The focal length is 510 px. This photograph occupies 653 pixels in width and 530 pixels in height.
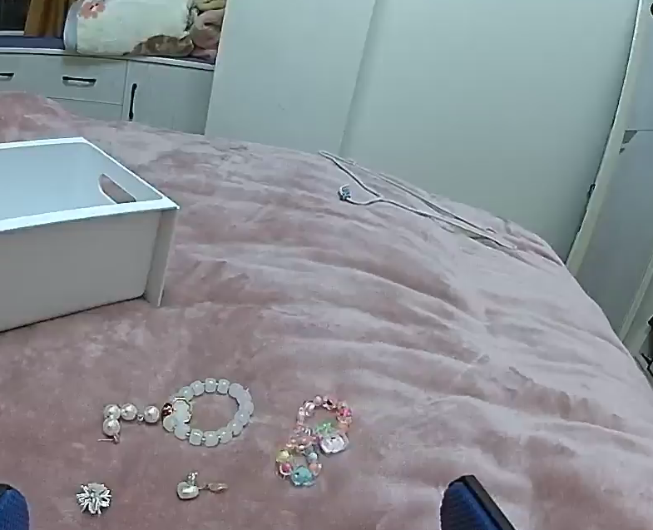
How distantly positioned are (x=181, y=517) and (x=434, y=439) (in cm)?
18.9

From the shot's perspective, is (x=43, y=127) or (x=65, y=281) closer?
(x=65, y=281)

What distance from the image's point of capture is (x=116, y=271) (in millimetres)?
399

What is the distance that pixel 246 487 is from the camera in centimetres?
28.8

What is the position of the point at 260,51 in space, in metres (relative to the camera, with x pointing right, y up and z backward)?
(-0.157, 0.587, -1.304)

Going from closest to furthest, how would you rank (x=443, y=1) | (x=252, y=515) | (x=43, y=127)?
(x=252, y=515) → (x=43, y=127) → (x=443, y=1)

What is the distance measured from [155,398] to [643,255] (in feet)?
5.885

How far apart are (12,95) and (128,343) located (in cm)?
65.2

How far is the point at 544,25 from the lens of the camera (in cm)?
130.9

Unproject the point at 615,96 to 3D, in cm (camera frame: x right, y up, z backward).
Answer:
(94.2, 56.1, -139.7)

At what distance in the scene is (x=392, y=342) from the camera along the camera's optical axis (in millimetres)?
460

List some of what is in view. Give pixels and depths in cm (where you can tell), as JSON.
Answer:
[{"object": "white bead bracelet", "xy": [212, 423]}, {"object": "mirror", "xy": [645, 134]}, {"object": "thin chain", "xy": [346, 195]}, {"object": "small heart charm", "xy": [191, 489], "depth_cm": 27.5}, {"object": "sparkly brooch", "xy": [93, 497], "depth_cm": 25.1}, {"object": "colourful bead bracelet", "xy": [314, 442]}]

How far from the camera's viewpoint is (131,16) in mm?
1496

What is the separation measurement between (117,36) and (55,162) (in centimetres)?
131.8

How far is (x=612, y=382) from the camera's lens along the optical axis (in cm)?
48.8

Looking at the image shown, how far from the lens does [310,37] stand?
1.295 metres

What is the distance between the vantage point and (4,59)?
155.5cm

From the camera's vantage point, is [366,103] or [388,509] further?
[366,103]
